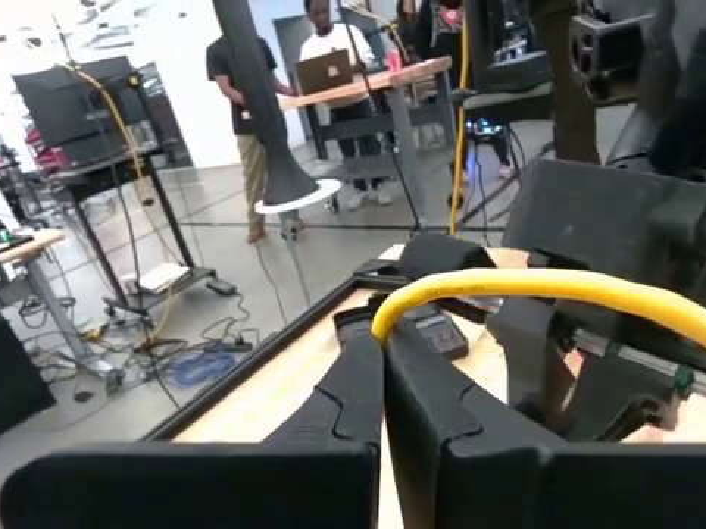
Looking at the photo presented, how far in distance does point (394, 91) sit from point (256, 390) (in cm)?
240.5

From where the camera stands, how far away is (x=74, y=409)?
87.49 inches

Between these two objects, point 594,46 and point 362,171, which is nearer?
point 594,46

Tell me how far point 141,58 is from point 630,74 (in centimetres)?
582.9

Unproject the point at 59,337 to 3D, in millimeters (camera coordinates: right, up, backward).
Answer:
(-1711, -424, -2703)

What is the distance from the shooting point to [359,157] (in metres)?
3.862

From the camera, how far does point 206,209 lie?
4.828 meters

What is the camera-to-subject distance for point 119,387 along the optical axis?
2312mm

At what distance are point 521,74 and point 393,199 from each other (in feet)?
10.256

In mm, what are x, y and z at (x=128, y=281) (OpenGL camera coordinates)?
(-1477, -111, -3081)

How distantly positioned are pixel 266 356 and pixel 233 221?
13.025 ft

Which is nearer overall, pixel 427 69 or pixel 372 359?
pixel 372 359

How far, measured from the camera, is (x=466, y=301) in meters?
0.251

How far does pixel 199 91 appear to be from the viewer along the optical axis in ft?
17.045

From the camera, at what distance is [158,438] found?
1.928 feet

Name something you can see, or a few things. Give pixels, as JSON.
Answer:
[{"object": "yellow cord", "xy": [568, 294]}]

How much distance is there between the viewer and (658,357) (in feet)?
0.589

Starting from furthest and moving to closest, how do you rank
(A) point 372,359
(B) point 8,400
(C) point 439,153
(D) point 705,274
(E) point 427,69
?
(C) point 439,153
(E) point 427,69
(B) point 8,400
(D) point 705,274
(A) point 372,359
